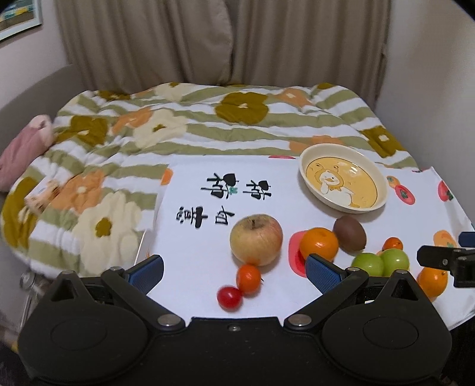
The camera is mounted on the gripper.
Question: To drag the orange at 320,241 away from the cherry tomato at 230,296, should I pull it rightward in the picture?
Answer: yes

Question: Numbering the items starting from the image's left edge, which gets number 1, the orange at 320,241 or the cherry tomato at 230,296?
Answer: the cherry tomato

Question: Does the right half of the photo contain less or more of the cream plate at 347,181 than the left half?
Answer: more

